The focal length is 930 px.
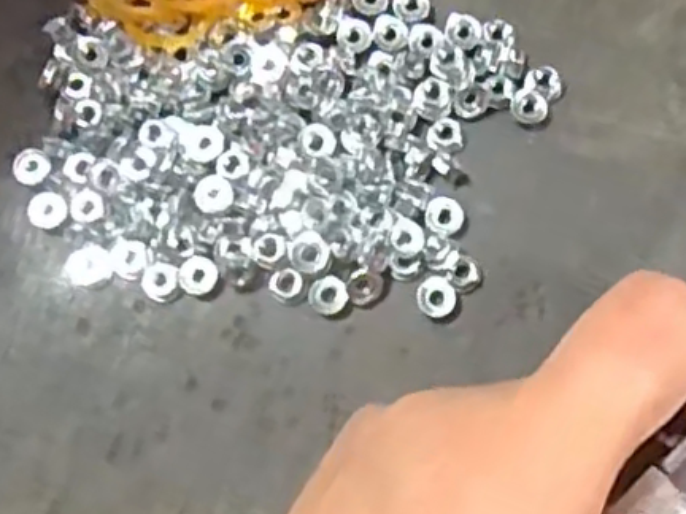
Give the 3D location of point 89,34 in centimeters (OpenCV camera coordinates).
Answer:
(-6.1, -5.4, 22.8)

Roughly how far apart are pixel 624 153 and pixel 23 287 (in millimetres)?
147

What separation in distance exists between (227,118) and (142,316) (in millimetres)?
51

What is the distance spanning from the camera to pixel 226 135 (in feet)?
0.730

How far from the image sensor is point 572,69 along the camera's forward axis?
8.88 inches

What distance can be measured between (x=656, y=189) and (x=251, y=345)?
0.337ft

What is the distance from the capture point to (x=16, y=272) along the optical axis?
227 mm

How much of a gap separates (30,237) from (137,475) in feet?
0.202

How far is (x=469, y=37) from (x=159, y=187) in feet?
0.272

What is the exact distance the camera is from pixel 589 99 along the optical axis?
22.4cm

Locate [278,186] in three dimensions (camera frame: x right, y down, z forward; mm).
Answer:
(-15, -17, 218)

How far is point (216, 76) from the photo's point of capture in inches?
8.88

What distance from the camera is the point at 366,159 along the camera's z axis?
0.217 metres

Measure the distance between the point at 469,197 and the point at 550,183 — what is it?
0.066ft

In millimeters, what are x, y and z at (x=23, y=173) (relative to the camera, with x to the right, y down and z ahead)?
(-76, -20, 226)

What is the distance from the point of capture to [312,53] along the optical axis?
22.5 cm

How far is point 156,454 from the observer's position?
0.218 metres

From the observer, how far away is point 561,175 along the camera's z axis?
0.724ft
